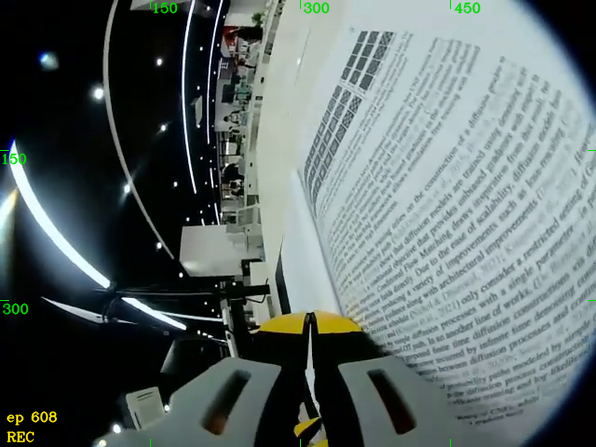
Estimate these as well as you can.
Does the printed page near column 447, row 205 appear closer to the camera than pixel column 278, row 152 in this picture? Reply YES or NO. YES
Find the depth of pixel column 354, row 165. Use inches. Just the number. 3.5
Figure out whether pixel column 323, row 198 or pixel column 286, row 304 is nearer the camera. pixel column 323, row 198
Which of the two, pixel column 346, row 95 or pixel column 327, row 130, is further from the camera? pixel column 327, row 130
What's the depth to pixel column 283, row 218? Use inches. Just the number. 12.0
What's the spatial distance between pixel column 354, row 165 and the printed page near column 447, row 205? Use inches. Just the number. 2.1
